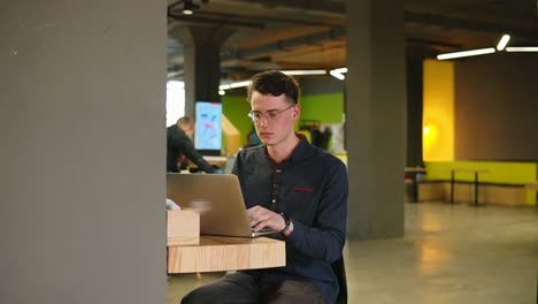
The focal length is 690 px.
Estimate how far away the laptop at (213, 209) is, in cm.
206.2
